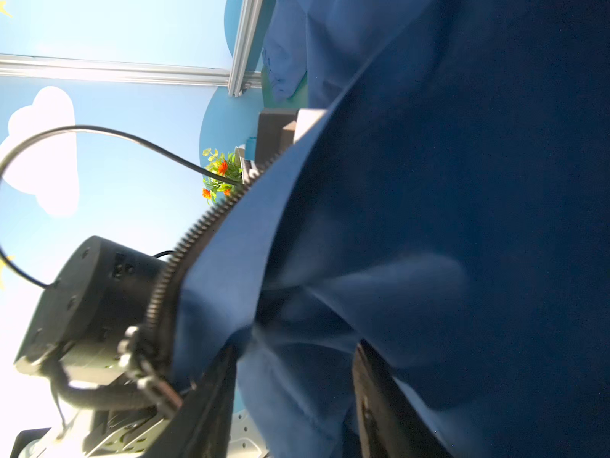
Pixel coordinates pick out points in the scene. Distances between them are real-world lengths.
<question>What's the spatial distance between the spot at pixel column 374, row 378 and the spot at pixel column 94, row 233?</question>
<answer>Roughly 0.805 meters</answer>
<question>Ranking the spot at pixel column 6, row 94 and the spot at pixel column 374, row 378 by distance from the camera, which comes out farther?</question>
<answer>The spot at pixel column 6, row 94</answer>
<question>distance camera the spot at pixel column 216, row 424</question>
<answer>Roughly 0.077 meters</answer>
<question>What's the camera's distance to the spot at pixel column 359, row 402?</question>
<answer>Roughly 0.092 meters</answer>
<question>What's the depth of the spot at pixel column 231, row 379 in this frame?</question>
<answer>Roughly 0.090 meters</answer>
